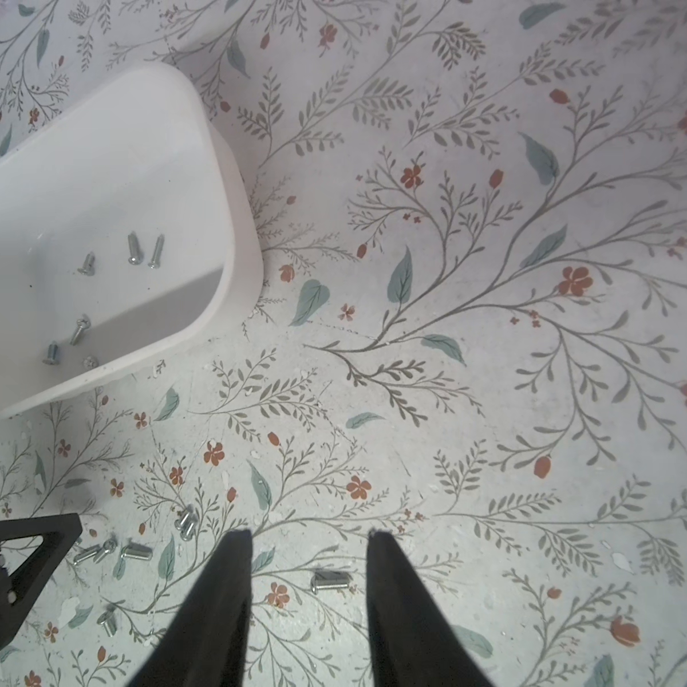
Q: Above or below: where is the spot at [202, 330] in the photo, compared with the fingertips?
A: above
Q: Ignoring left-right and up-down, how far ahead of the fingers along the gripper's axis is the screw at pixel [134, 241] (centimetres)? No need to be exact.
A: 24
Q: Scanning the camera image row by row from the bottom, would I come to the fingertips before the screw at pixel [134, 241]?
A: yes
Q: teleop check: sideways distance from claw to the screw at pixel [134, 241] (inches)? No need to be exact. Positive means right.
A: -5
